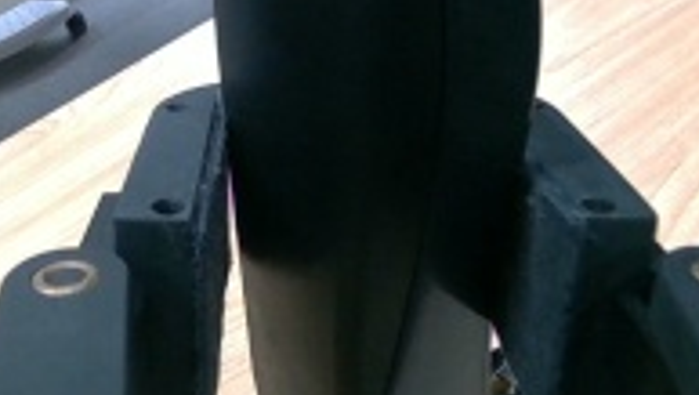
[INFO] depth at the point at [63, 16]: 188.5 cm
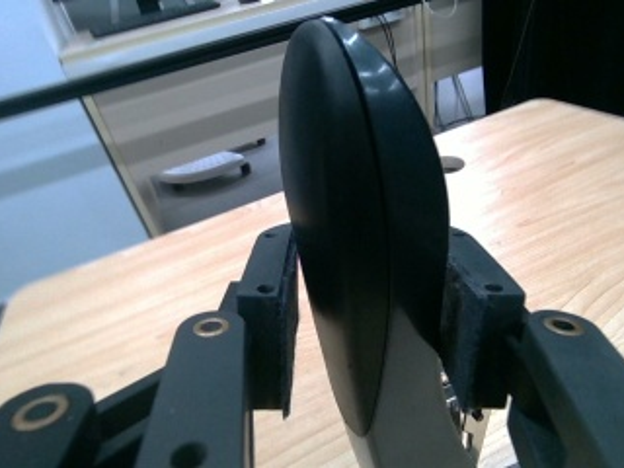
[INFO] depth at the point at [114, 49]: 114.6 cm
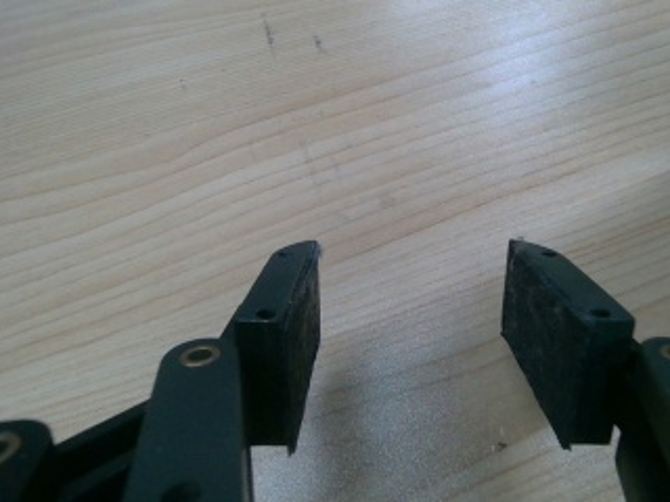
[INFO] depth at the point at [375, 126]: 17.5 cm
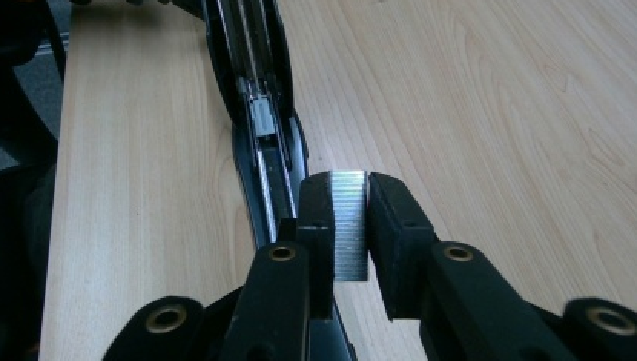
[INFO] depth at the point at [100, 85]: 28.5 cm
